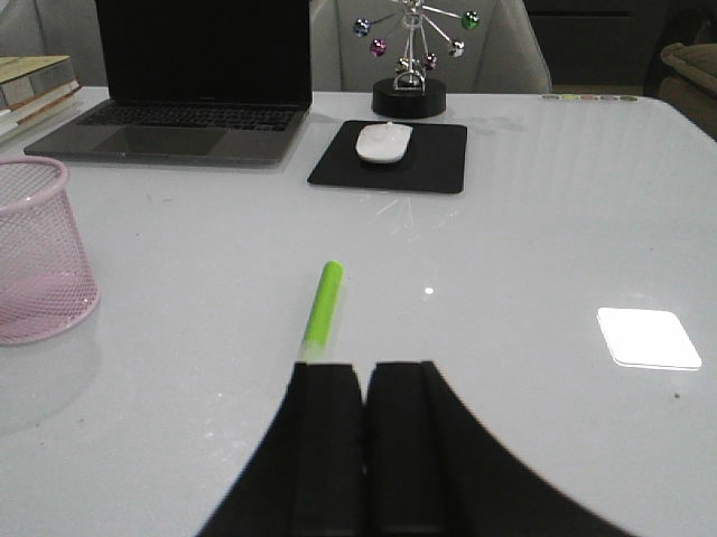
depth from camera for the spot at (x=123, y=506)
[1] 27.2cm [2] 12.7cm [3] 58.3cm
1

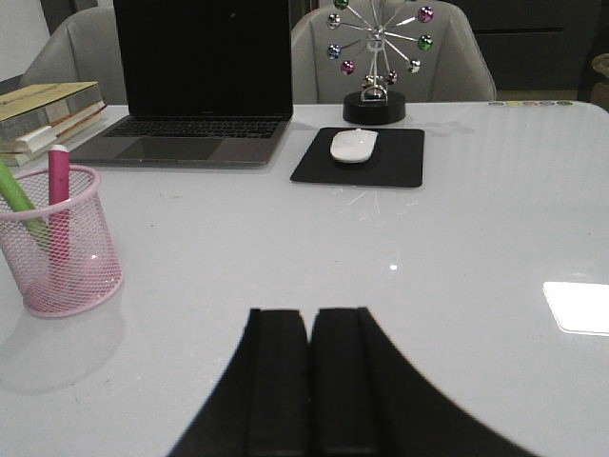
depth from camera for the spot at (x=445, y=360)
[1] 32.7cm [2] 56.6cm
1

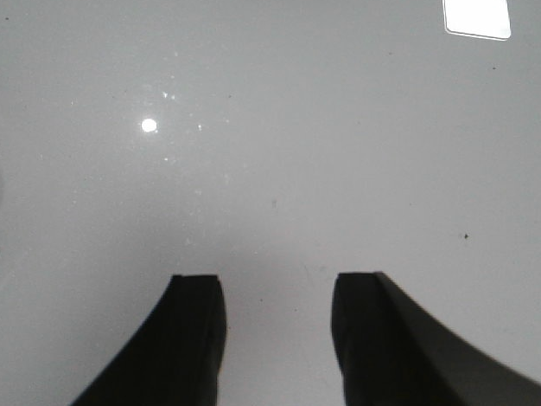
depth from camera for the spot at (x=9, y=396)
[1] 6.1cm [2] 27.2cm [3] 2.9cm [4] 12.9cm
2

